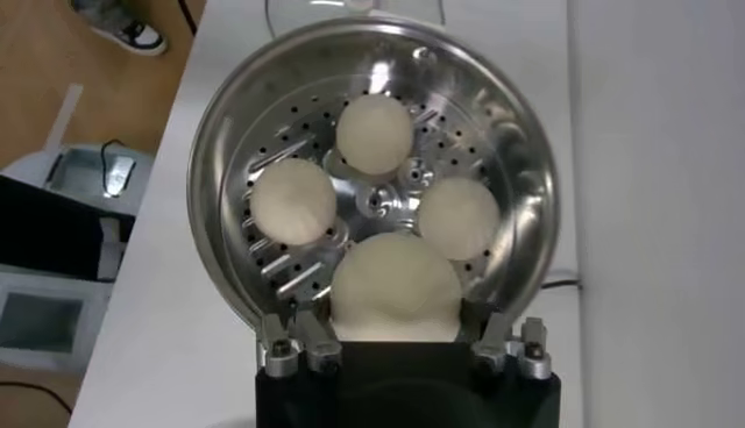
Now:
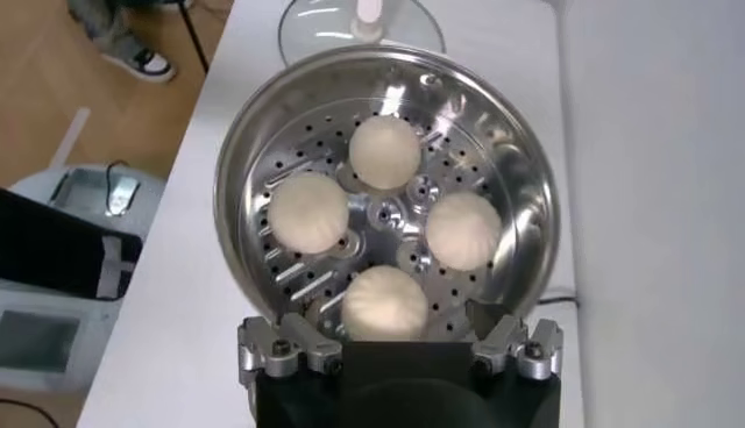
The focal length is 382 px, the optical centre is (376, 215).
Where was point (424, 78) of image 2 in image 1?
[417, 52]
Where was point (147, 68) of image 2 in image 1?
[138, 41]
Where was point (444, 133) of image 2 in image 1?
[439, 111]
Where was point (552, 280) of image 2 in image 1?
[554, 263]
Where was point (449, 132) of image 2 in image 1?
[445, 109]
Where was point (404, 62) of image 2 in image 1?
[395, 35]
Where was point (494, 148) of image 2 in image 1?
[492, 127]
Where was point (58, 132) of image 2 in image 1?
[52, 110]
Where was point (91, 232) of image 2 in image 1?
[88, 214]
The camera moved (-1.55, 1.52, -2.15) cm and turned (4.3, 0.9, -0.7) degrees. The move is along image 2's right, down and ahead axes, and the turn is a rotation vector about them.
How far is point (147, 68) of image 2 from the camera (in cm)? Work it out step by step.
In image 1: (138, 41)
Lens distortion: small
Corrected for the turn = (138, 41) rotated by (-4.3, -0.9, 0.7) degrees = (139, 70)
Parallax in x = 139 - 147 = -8 px, too small to triangulate
Depth by eye ≈ 135.2 cm
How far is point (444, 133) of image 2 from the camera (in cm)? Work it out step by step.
In image 1: (439, 111)
Lens distortion: small
Corrected for the turn = (439, 111) rotated by (-4.3, -0.9, 0.7) degrees = (433, 142)
Parallax in x = 433 - 444 = -11 px
Pixels from centre = 433 - 376 = 57 px
Depth = (focal length × move right - pixels from centre × move ahead) / parallax = (382 × (-1.55) - 57 × (-2.15)) / (-11) = (-592.1 - (-122.55)) / (-11) = -469.55 / (-11) = 42.7 cm
